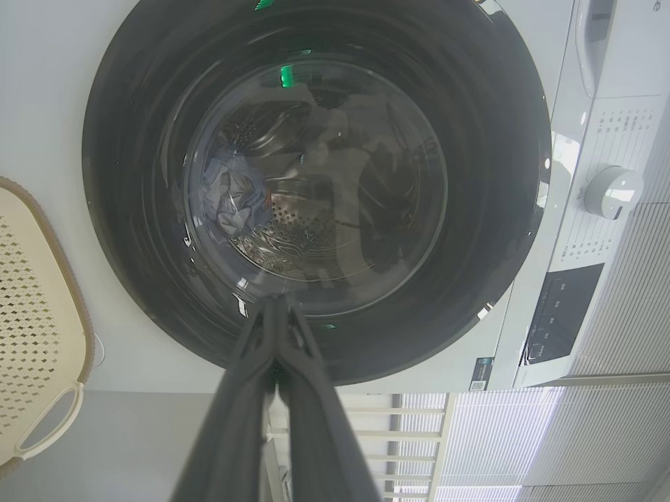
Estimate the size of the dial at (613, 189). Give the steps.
Actual size ≈ 5.3 cm
Edges: (605, 218), (621, 167)
Size in the image = sqrt((621 - 605)^2 + (218 - 167)^2) = 53 px
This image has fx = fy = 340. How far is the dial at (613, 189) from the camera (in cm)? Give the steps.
Depth = focal length * actual size / size in the image = 340 * 5.3 / 53 = 34.0 cm
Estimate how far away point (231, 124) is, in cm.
37.5
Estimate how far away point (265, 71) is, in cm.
33.7
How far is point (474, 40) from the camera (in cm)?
27.7
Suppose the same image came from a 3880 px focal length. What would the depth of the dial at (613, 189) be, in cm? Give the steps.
Depth = focal length * actual size / size in the image = 3880 * 5.3 / 53 = 388.0 cm
